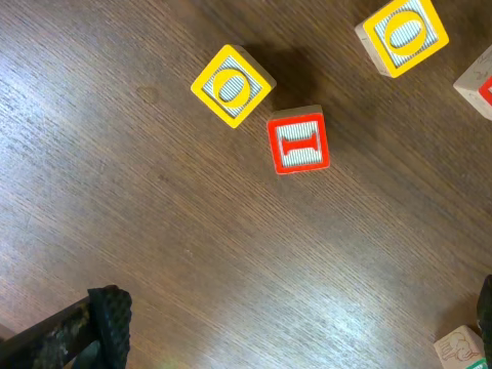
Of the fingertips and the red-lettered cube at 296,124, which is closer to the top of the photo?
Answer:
the red-lettered cube at 296,124
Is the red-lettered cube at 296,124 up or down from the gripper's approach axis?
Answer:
up
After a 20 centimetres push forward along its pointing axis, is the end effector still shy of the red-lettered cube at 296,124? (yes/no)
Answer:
no
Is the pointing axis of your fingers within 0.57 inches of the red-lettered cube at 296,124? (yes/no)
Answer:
no
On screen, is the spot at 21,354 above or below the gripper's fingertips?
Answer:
below
